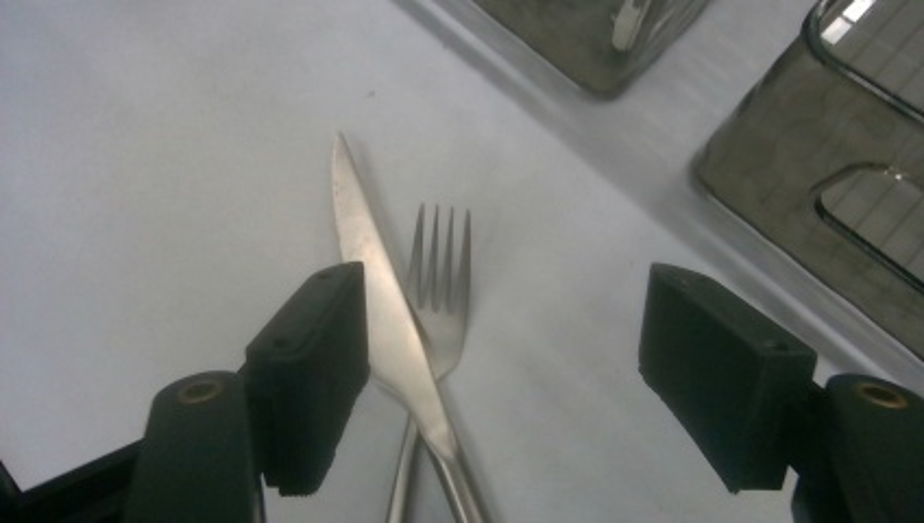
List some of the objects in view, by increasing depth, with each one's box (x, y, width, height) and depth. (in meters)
1. silver table knife: [331, 135, 159, 388], 0.176 m
2. silver metal fork: [388, 205, 83, 318], 0.180 m

